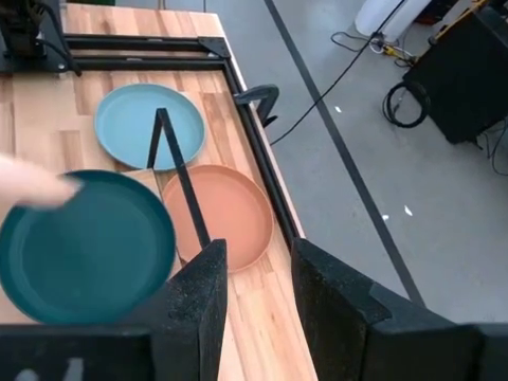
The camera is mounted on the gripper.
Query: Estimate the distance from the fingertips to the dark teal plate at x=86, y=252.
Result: 34.6 centimetres
